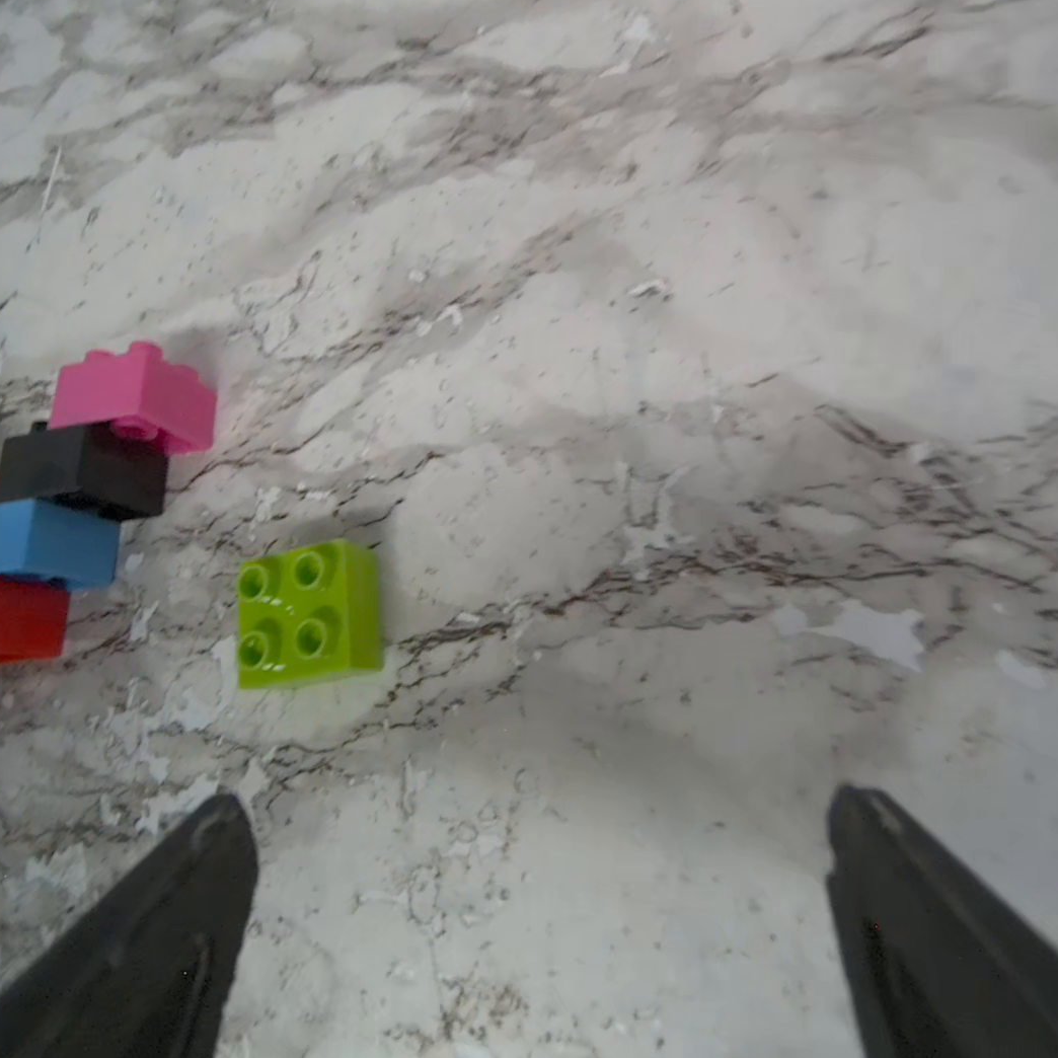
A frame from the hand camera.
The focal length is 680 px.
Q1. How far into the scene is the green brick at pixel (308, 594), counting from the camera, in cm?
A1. 17.6cm

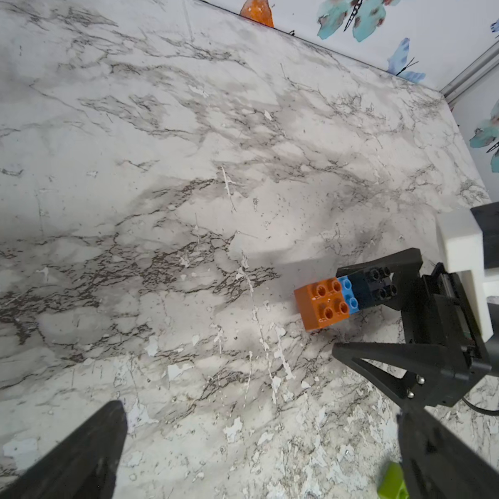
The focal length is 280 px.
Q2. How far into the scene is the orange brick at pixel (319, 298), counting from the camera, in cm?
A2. 22.4cm

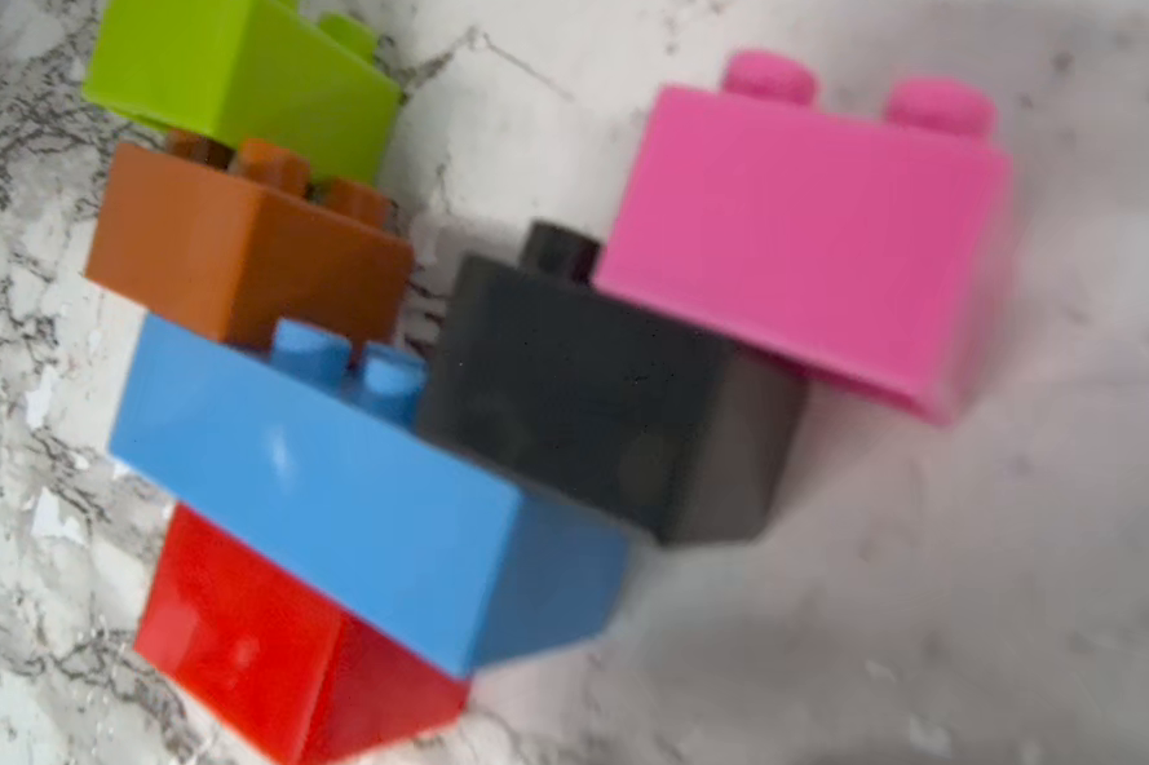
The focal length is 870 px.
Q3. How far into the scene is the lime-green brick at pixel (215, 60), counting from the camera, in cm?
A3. 11.5cm

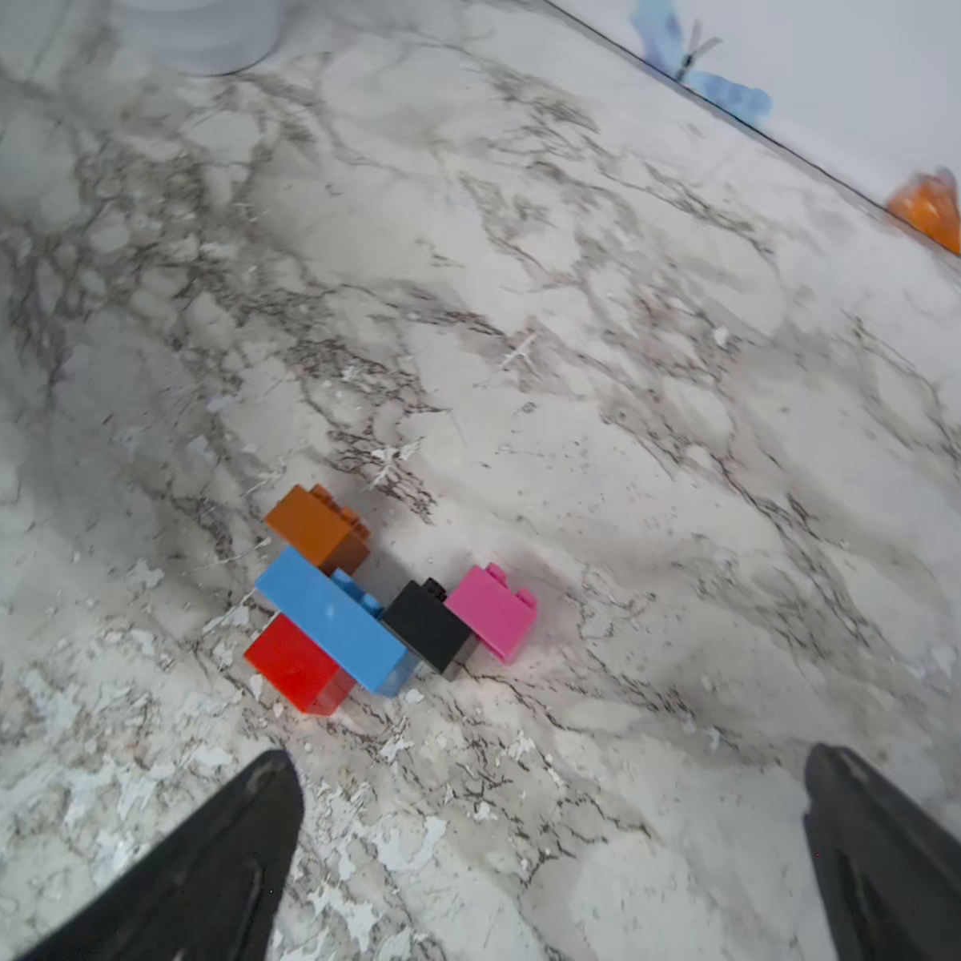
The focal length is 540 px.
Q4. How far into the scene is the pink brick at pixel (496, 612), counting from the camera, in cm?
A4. 20.8cm

